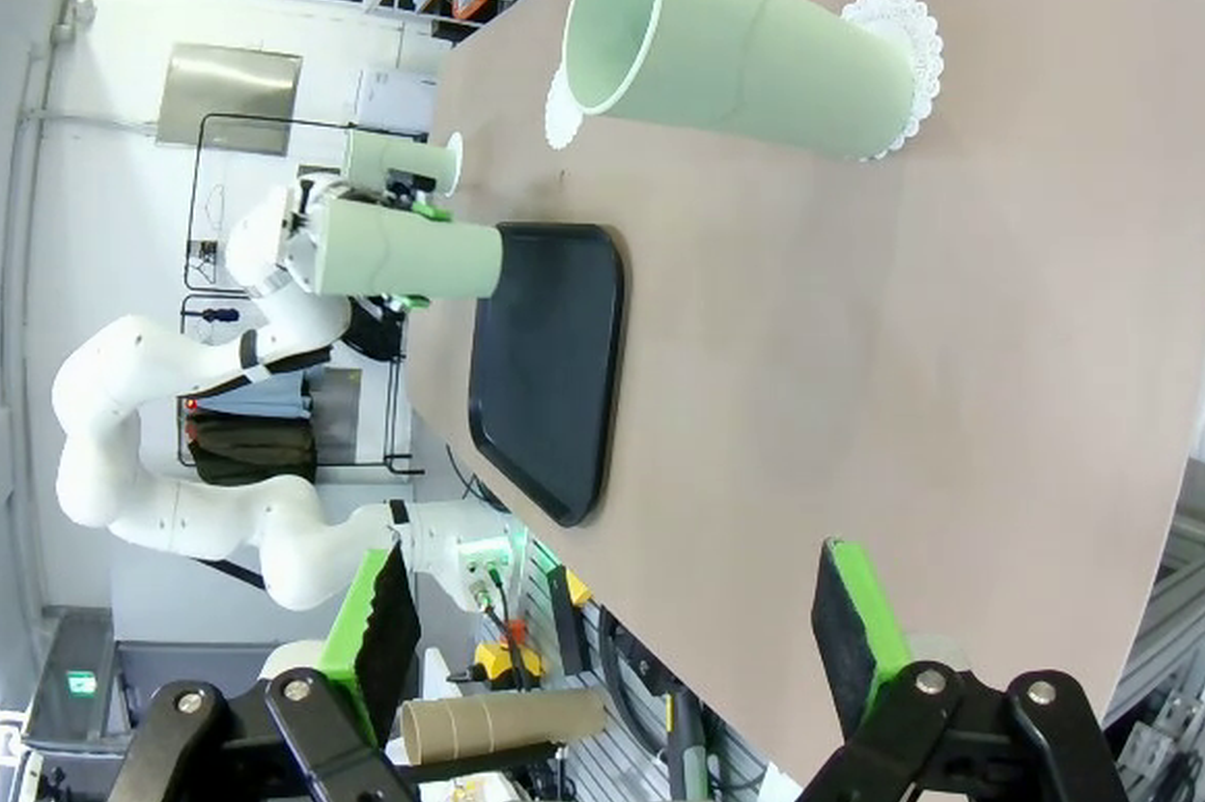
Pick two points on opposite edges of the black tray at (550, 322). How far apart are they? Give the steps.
Physical size ≈ 26.2 cm
Edge pixels: (531, 497), (559, 224)
Apparent size = √((559 − 531)² + (497 − 224)²) = 274 px
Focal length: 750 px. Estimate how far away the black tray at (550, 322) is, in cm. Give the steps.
Distance = focal length × physical size ÷ apparent size = 750 × 26.2 ÷ 274 = 71.7 cm
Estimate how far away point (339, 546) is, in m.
1.062
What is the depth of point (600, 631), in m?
0.875
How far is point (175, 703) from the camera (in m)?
0.094
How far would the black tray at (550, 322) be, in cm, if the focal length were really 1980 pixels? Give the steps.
Distance = focal length × physical size ÷ apparent size = 1980 × 26.2 ÷ 274 = 189.3 cm
